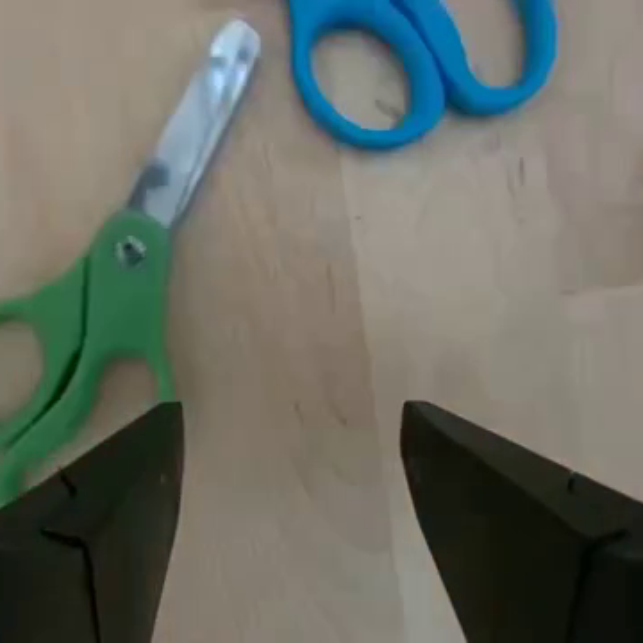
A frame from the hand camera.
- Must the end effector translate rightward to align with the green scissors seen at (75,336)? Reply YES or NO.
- NO
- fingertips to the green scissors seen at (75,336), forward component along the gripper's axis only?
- Still 2.7cm.
